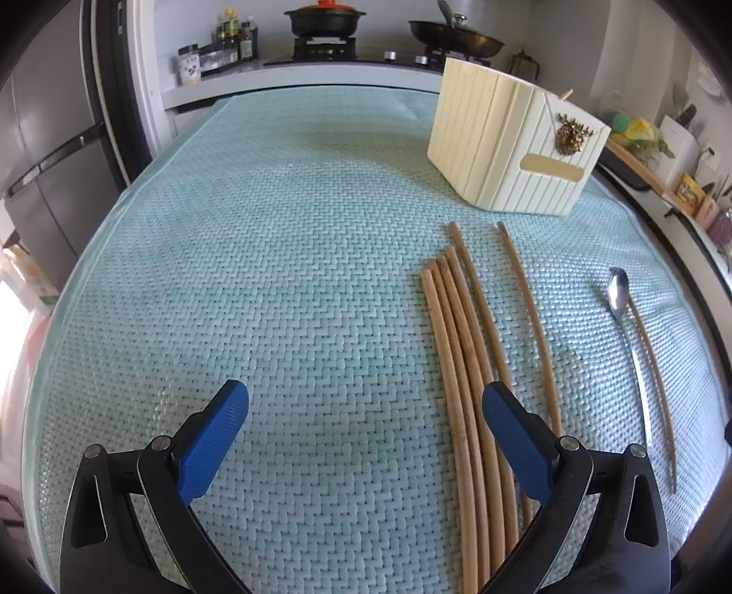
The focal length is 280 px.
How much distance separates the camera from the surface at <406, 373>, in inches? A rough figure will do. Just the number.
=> 6
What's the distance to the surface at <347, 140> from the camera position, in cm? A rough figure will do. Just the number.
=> 31
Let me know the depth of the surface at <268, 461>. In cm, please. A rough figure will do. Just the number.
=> 11
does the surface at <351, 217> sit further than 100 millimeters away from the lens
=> Yes
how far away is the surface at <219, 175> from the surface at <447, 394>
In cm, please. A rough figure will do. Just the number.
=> 29
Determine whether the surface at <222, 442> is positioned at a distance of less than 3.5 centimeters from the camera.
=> No
